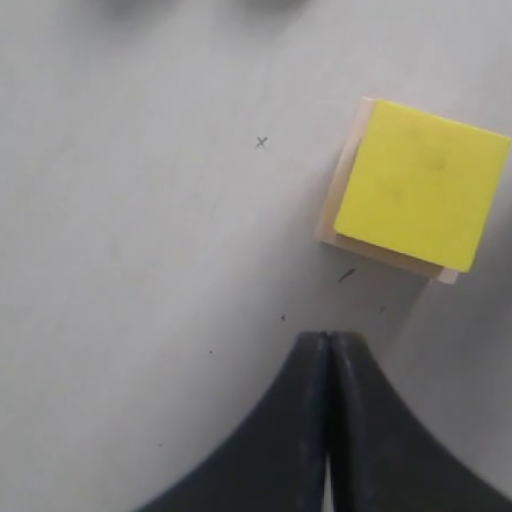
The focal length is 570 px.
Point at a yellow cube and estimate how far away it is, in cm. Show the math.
Location: (419, 193)
Edge pixels: (354, 163), (489, 206)
Apparent size = √((489 − 354)² + (206 − 163)²) = 142 px
Actual size ≈ 5.9 cm
Distance from the camera = focal length × actual size ÷ apparent size = 570 × 5.9 ÷ 142 = 23.7 cm
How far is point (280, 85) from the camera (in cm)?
38.5
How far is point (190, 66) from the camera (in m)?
0.388
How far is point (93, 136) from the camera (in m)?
0.388
